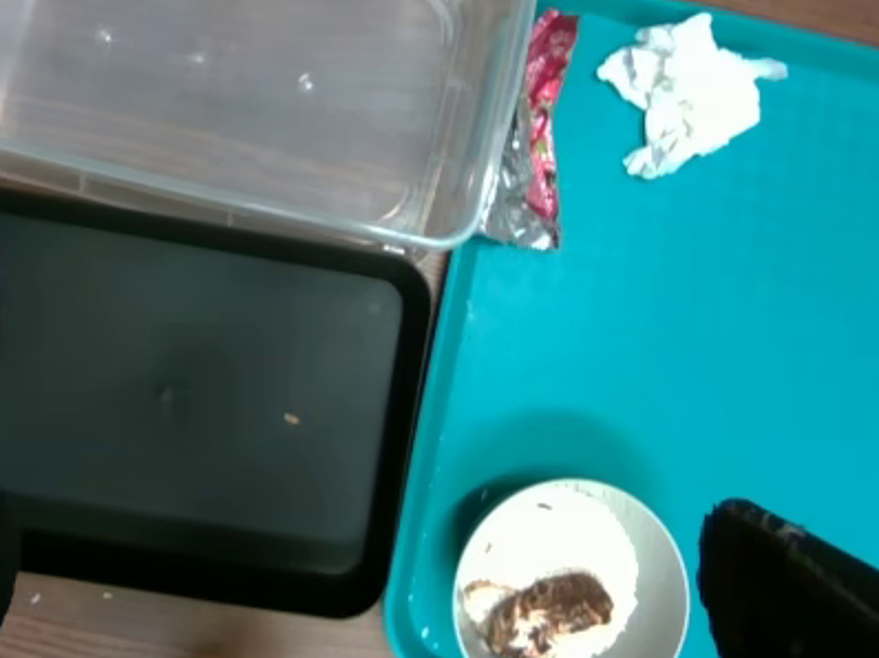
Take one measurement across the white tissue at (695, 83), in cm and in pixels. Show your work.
Physical size: about 7.3 cm
Opposite edges: (678, 25), (715, 148)
Size in the image = sqrt((715 - 678)^2 + (148 - 25)^2) = 128 px
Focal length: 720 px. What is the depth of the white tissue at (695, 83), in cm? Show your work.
Depth = focal length * physical size / size in the image = 720 * 7.3 / 128 = 41.1 cm
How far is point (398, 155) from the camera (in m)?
0.417
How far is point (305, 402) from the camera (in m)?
0.400
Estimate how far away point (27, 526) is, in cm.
38.5
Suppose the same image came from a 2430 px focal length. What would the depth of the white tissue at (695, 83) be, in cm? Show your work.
Depth = focal length * physical size / size in the image = 2430 * 7.3 / 128 = 138.6 cm
